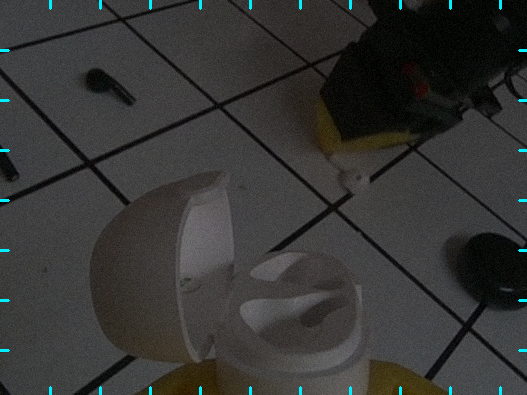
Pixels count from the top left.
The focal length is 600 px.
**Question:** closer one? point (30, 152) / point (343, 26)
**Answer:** point (30, 152)

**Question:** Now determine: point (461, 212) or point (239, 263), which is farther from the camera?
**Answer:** point (461, 212)

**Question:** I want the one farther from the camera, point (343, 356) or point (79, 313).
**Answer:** point (79, 313)

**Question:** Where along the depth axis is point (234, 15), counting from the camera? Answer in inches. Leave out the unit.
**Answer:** 18.2

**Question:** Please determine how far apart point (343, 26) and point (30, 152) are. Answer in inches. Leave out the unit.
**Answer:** 11.7

